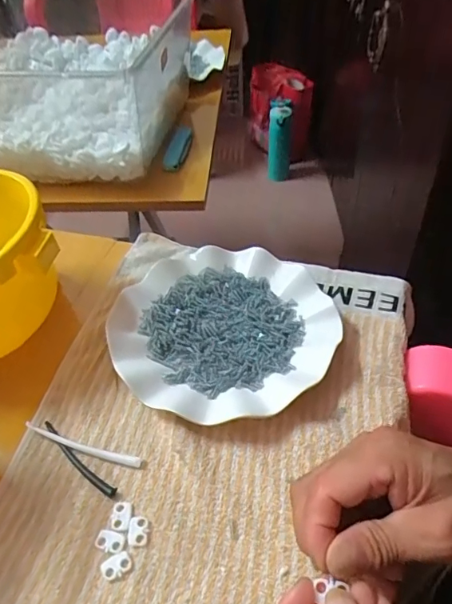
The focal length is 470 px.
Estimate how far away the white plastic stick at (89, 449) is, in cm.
34.7
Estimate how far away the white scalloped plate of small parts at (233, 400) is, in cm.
40.1
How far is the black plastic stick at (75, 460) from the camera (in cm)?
34.3
